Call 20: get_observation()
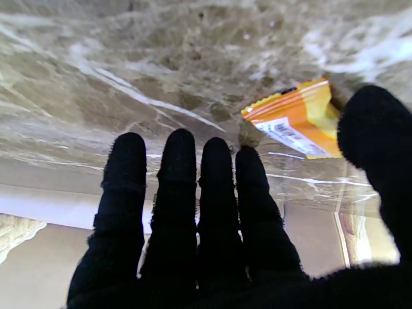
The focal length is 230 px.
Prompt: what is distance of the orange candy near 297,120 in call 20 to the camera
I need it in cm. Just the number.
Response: 10.4

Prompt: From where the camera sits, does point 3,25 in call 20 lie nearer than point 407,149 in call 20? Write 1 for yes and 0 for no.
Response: 0

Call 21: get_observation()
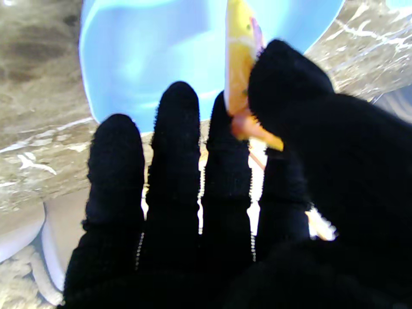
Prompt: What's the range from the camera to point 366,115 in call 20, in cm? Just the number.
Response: 7.2

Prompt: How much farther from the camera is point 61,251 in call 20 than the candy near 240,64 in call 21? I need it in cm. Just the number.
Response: 26.7

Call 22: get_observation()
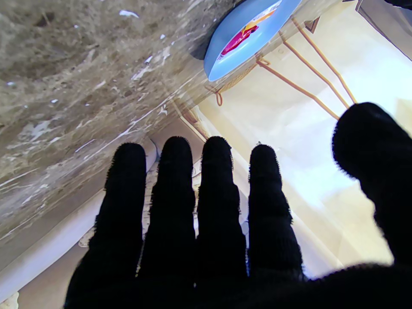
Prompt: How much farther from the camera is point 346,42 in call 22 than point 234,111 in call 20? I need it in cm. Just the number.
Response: 53.2

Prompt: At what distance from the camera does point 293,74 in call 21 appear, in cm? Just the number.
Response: 6.6

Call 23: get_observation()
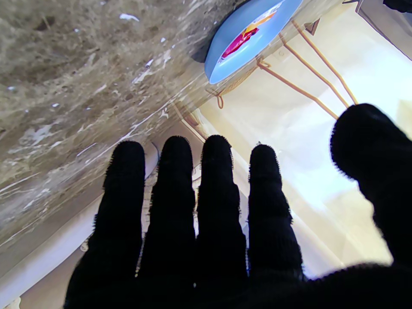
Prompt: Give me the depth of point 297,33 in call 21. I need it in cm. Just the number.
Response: 14.8

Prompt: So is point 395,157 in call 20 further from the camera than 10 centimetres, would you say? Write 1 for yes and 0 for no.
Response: 0

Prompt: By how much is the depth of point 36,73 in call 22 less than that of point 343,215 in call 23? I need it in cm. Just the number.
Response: 40.7

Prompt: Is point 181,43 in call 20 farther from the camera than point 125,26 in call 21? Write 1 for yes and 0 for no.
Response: 0

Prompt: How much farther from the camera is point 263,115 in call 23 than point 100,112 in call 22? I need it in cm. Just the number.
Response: 35.0

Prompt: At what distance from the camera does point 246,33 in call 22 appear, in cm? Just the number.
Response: 28.4

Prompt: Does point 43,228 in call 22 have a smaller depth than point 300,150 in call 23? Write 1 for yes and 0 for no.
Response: 1

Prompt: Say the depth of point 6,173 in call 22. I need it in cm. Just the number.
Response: 20.2

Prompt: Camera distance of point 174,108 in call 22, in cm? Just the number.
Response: 43.3

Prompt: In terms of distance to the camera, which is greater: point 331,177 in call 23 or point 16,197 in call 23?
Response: point 331,177 in call 23

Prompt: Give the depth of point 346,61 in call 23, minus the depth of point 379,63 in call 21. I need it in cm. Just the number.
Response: 30.3

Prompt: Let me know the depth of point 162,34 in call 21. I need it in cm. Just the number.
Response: 11.4

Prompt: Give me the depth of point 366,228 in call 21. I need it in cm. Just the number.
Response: 4.7

